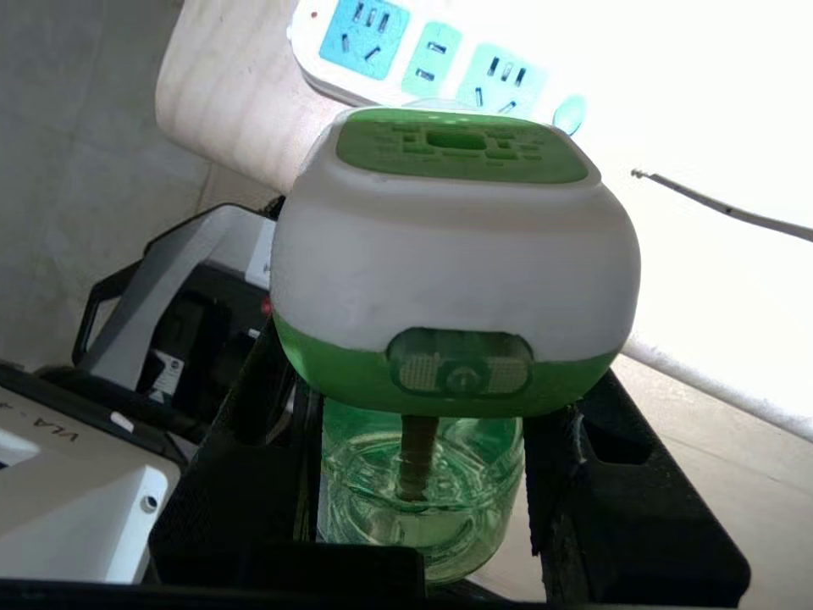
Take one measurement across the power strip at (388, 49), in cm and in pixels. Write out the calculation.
Physical size ~ 12.3 cm
Edge pixels: (289, 36), (559, 72)
Apparent size = sqrt((559 - 289)**2 + (72 - 36)**2) = 272 px
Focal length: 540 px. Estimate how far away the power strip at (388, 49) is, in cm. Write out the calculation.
Distance = focal length * physical size / apparent size = 540 * 12.3 / 272 = 24.4 cm
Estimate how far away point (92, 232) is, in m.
1.147
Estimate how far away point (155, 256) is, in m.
0.860
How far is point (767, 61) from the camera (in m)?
0.247
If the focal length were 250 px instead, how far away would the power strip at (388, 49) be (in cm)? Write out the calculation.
Distance = focal length * physical size / apparent size = 250 * 12.3 / 272 = 11.3 cm
